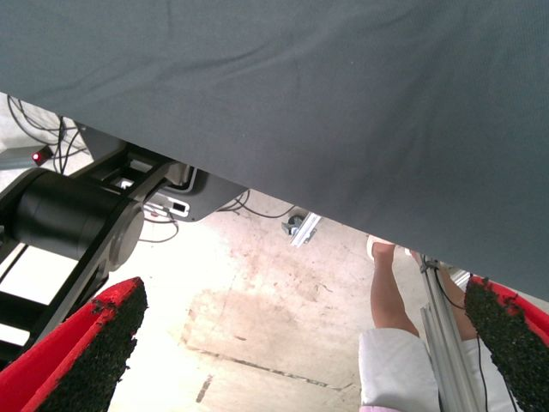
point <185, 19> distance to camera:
6.9 in
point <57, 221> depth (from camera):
18.8 in
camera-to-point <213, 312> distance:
79.6 in
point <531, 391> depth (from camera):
2.9 in
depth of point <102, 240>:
18.2 in
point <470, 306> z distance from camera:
3.8 in
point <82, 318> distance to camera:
3.0 in
